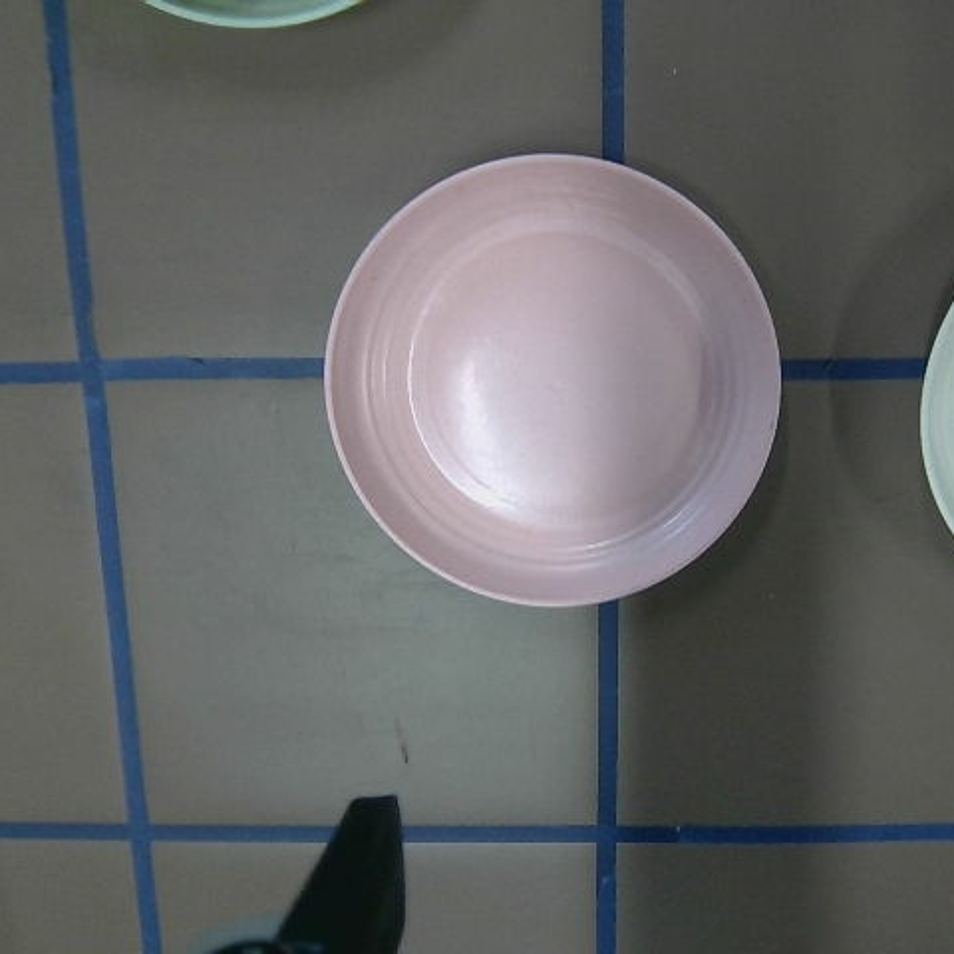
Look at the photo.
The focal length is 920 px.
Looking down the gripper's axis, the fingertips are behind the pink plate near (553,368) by 28 cm.
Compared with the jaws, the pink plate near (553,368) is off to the left.
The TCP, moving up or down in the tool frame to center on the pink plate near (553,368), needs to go 8 cm up.
